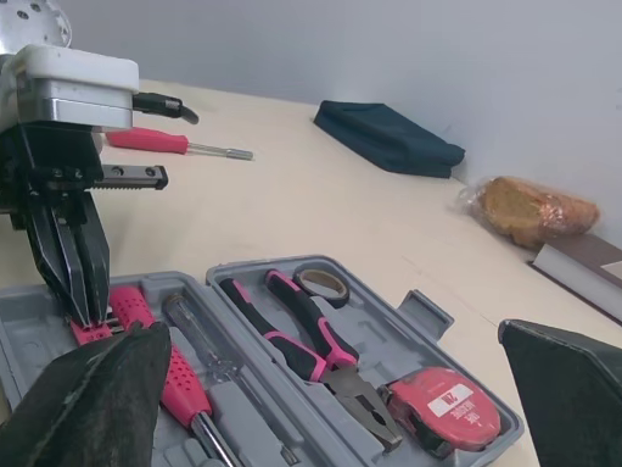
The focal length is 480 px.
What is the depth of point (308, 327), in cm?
31.5
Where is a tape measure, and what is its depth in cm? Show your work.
Location: (435, 402)
Edge pixels: (409, 375), (482, 448)
Apparent size = sqrt((482 - 409)^2 + (448 - 375)^2) = 103 px
True size ≈ 5.5 cm
Distance from the camera = focal length * true size / apparent size = 480 * 5.5 / 103 = 25.6 cm
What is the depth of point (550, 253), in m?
0.586
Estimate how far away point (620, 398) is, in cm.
6.4
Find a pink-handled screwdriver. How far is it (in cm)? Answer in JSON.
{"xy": [143, 143], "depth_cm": 51.2}
